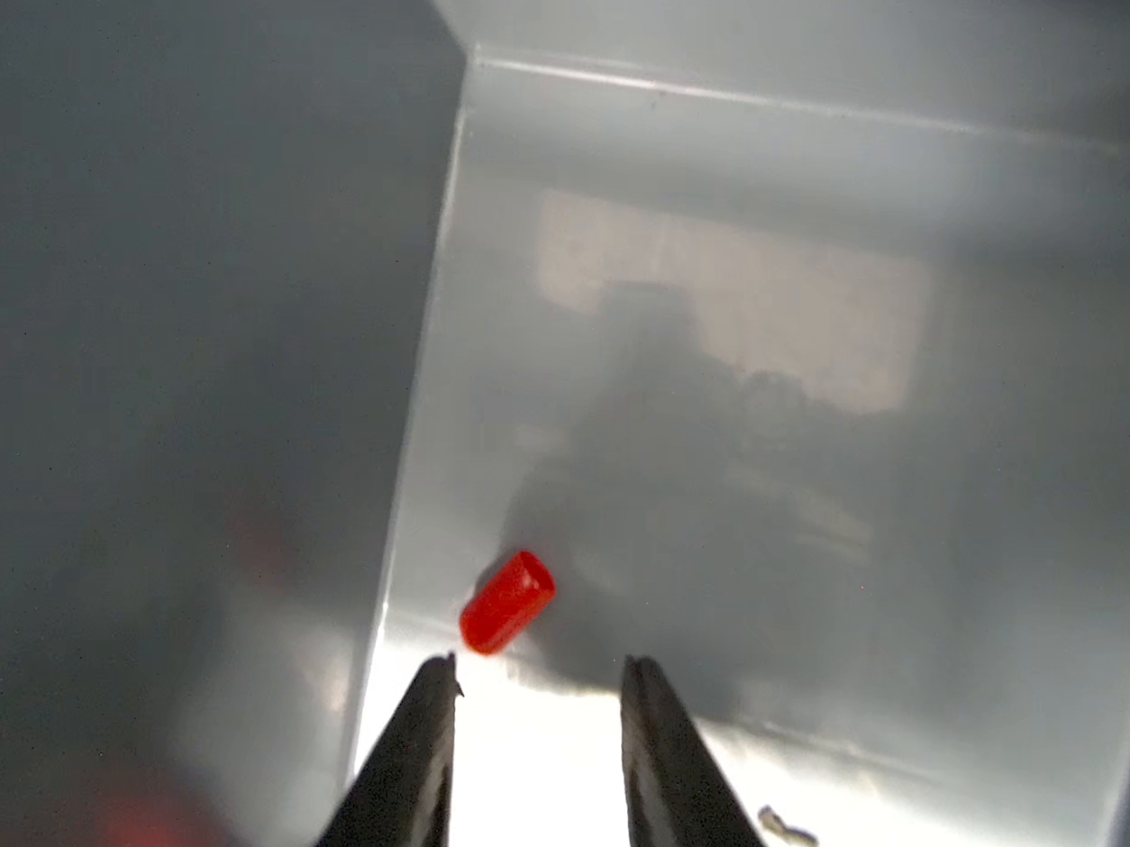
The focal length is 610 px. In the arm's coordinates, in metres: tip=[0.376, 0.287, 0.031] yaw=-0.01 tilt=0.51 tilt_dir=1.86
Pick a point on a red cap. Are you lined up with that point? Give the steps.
Red cap: at (519, 593)
Where the gripper would land: (563, 644)
Error right in the image ≈ -0.008 m
Error up in the image ≈ 0.010 m
Image right, in the arm's axes = (cos(yaw), sin(yaw)) = (cos(-0.01), sin(-0.01)) = (1.000, -0.010)
Image up, in the arm's axes = (-sin(yaw), cos(yaw)) = (0.010, 1.000)
Move = error right * image right + error up * image up = -0.008 * (1.000, -0.010) + 0.010 * (0.010, 1.000) = (-0.008, 0.010) m
New position = tip + move = (0.376, 0.287) + (-0.008, 0.010) = (0.368, 0.297) m
Distance to move = sqrt((-0.008)^2 + 0.010^2) = 0.013 m
Lined up (within 0.02 m)? 0.013 < 0.02, so yes
